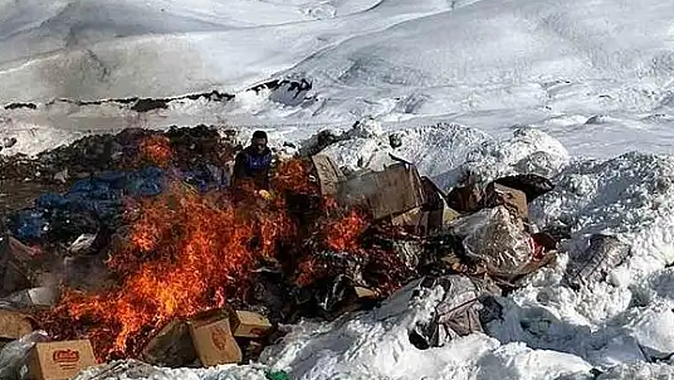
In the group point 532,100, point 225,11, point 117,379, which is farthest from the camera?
point 225,11

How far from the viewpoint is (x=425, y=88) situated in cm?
2152

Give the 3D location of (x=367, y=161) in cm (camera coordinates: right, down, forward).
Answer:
(37, -33, 913)

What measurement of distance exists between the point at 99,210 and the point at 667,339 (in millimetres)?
5902

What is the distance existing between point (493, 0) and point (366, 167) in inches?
1016

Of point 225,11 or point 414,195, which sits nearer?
point 414,195

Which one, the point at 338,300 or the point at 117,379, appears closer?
the point at 117,379

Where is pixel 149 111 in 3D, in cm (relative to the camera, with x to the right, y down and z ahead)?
(-475, -203, 2063)

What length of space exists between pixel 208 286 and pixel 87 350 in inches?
53.6

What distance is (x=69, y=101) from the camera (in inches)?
918

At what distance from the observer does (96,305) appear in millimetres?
5974

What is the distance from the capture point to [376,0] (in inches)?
2636

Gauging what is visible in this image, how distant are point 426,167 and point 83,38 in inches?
1488

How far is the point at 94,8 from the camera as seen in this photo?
63033 mm

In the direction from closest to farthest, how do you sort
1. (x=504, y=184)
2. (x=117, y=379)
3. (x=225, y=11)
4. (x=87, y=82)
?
(x=117, y=379) → (x=504, y=184) → (x=87, y=82) → (x=225, y=11)

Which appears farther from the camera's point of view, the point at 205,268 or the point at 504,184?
the point at 504,184

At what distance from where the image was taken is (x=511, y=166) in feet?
27.1

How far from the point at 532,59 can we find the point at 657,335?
2027 cm

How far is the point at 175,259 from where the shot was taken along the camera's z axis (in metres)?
6.36

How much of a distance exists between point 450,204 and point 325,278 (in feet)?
7.30

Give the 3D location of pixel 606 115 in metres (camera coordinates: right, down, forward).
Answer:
(5.15, -1.42, 14.46)

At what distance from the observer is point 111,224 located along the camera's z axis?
25.4 feet

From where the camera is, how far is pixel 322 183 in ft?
25.0
